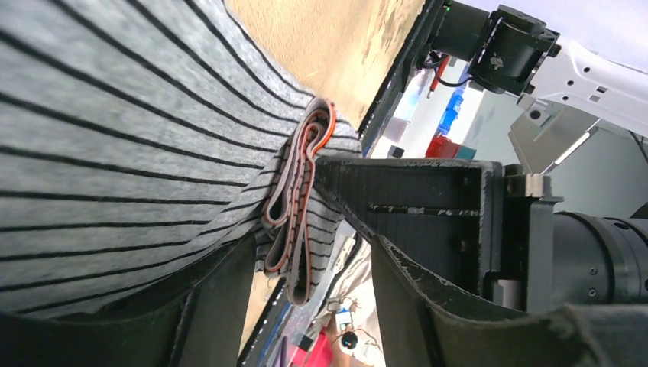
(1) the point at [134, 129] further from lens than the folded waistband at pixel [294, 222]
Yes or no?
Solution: No
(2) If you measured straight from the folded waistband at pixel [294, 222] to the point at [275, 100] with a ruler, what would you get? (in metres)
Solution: ~0.053 m
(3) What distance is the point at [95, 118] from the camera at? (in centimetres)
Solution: ~6.0 cm
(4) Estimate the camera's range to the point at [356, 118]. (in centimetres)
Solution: ~29.3 cm
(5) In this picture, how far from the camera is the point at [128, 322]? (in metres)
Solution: ~0.054 m
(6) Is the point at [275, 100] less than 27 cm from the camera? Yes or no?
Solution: Yes
